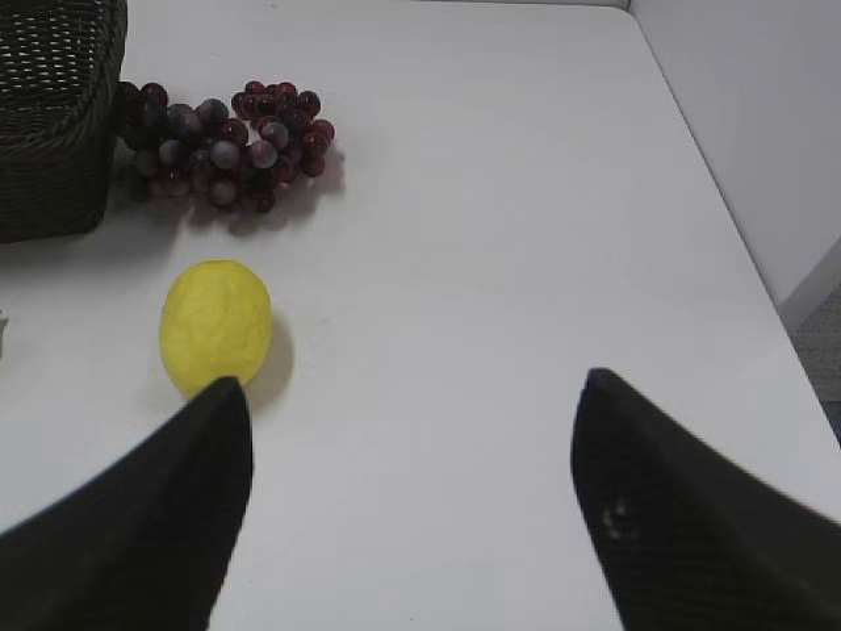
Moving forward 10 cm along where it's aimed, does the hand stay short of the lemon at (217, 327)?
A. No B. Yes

B

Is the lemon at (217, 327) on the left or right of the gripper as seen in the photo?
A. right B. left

B

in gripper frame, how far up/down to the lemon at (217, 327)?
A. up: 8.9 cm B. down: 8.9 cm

B

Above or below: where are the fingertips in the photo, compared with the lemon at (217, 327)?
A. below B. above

A

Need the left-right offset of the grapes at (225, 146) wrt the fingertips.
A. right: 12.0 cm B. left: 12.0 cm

B

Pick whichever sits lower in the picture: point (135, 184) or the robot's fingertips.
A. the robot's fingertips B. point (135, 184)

A

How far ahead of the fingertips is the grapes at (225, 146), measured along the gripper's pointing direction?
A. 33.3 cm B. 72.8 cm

A

